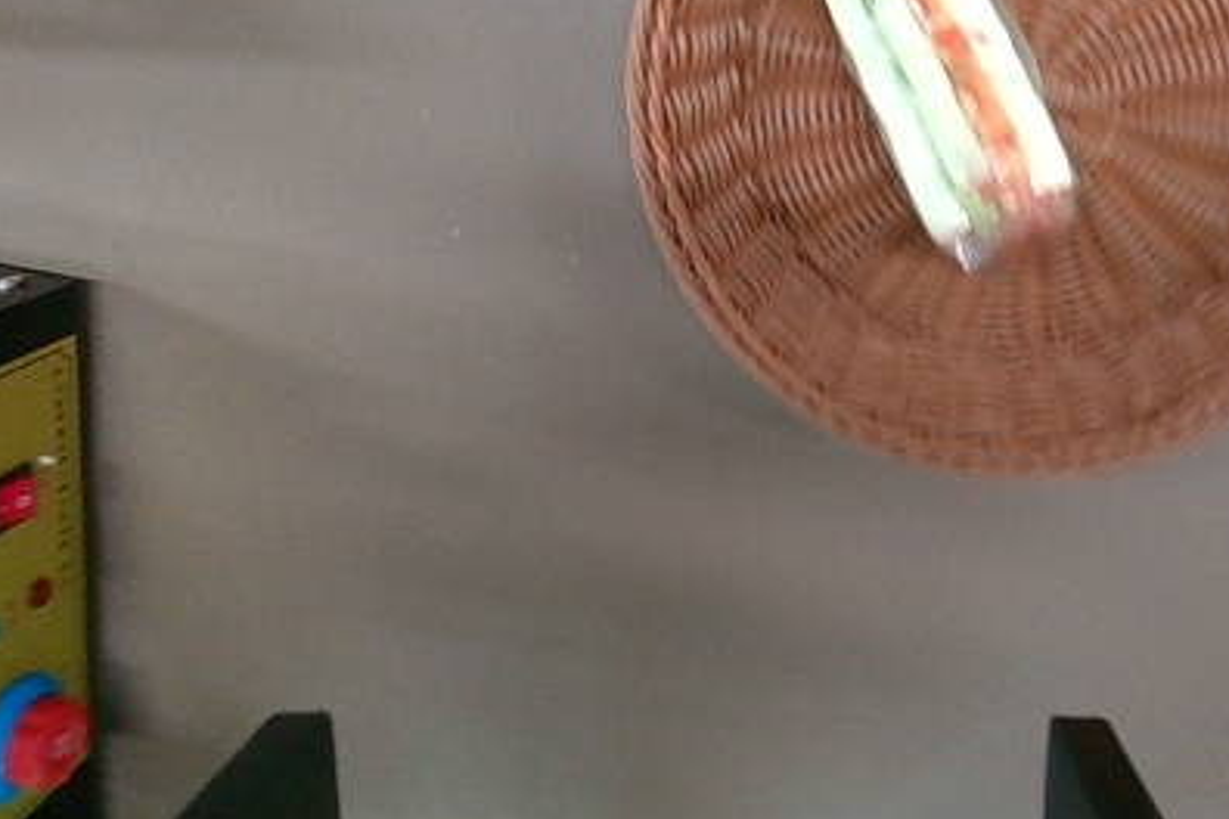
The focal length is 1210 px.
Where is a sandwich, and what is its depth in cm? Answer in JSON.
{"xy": [945, 72], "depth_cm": 39.4}
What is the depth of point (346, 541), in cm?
57.8
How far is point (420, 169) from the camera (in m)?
0.52
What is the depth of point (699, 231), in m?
0.47
